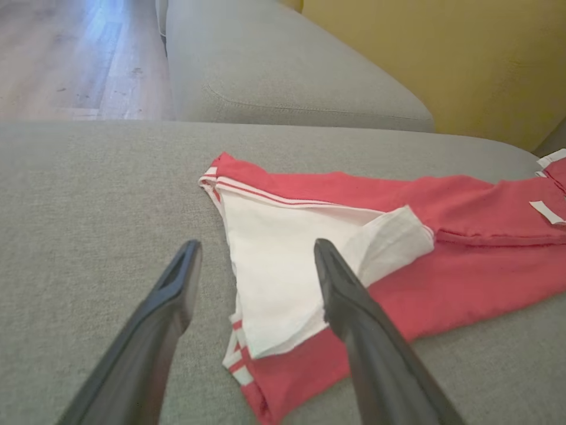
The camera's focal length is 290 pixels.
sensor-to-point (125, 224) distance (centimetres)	19
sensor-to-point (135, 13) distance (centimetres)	197
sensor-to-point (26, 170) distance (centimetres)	21
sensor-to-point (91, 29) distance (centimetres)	156
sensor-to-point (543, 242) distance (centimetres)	28
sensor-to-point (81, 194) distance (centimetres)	20
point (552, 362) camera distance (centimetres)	21
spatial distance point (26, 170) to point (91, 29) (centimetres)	191
